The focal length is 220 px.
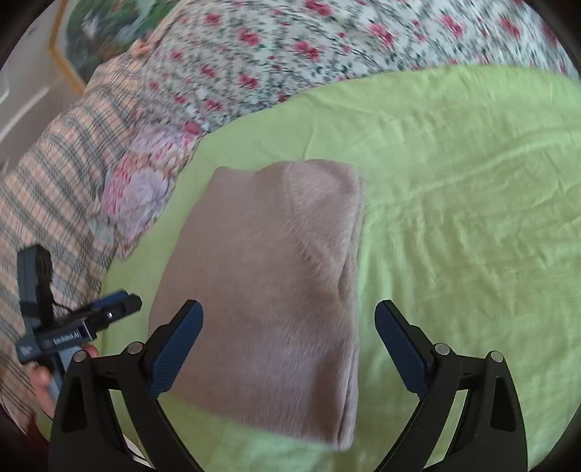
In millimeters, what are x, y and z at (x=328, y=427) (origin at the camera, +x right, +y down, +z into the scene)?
(24, 112, 101)

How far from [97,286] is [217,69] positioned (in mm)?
634

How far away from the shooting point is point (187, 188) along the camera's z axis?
18.79 inches

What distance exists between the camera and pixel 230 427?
0.148 metres

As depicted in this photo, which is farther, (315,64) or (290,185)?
(315,64)

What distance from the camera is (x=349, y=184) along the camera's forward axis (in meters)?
0.212

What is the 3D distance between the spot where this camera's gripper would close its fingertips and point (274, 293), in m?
0.038

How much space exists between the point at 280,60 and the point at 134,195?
495 mm

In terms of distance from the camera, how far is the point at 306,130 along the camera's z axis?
0.339m

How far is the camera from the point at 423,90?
24.1cm

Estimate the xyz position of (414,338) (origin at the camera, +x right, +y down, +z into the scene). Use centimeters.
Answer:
(5.0, 3.8, 7.3)

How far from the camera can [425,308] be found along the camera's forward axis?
0.144 metres

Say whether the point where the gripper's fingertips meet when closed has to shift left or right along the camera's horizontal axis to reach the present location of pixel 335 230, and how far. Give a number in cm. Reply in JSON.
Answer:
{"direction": "right", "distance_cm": 3.7}

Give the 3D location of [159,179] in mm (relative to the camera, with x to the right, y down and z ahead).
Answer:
(-357, -176, 532)

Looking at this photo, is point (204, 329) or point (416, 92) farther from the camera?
point (416, 92)

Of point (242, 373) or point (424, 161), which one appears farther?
point (424, 161)

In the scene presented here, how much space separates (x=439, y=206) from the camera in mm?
185

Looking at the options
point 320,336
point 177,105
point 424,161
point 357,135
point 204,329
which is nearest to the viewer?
point 320,336

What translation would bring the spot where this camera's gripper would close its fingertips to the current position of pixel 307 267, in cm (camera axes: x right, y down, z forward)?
(1.3, -1.8, 3.6)

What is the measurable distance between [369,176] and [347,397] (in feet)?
0.759

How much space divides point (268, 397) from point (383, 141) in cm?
30.8

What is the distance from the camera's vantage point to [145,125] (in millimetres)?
535

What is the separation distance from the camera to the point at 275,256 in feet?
0.611

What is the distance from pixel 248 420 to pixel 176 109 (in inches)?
27.36

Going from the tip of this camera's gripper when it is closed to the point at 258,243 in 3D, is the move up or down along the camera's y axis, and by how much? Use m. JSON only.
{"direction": "up", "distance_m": 0.037}

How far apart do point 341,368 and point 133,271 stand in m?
0.481

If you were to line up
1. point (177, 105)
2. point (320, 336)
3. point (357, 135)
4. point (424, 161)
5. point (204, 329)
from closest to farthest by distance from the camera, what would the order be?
point (320, 336) < point (204, 329) < point (424, 161) < point (357, 135) < point (177, 105)
